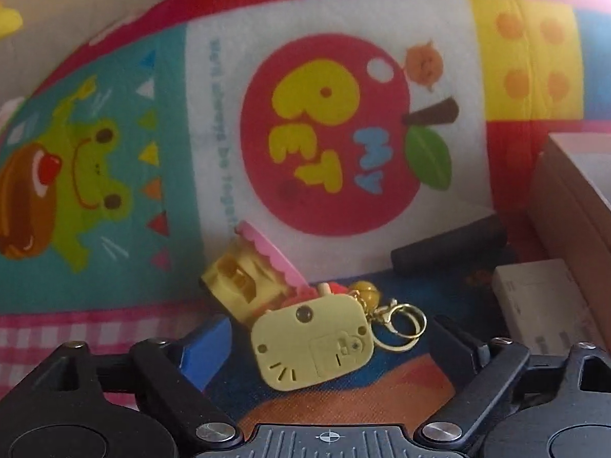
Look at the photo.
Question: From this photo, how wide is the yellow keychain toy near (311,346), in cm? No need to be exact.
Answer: approx. 4 centimetres

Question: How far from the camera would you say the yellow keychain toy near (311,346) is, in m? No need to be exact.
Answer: approx. 0.17 metres

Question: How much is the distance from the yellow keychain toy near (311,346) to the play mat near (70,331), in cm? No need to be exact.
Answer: approx. 17 centimetres

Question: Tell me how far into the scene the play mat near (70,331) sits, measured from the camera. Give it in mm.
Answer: approx. 211 millimetres

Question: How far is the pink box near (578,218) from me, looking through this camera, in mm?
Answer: approx. 182 millimetres

